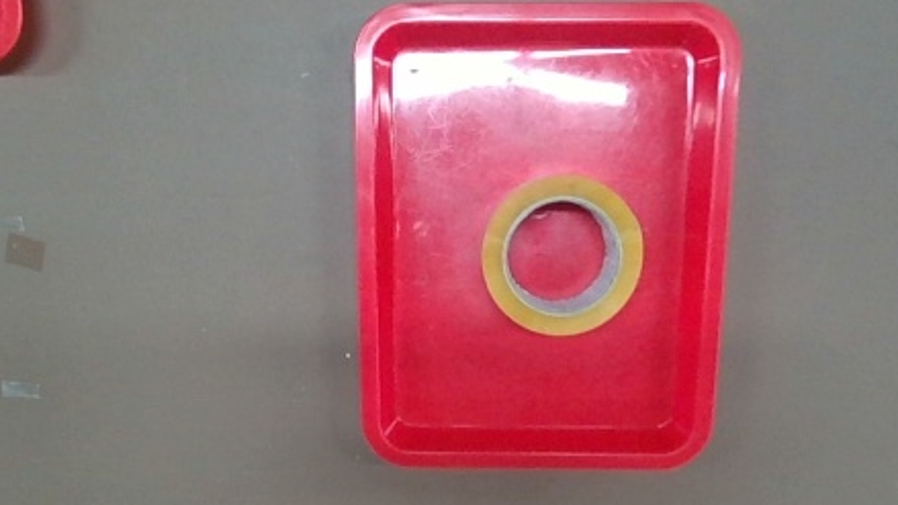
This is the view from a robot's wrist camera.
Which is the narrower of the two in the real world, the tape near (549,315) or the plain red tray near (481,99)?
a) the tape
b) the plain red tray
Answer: a
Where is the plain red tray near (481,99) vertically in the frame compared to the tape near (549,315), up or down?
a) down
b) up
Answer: b
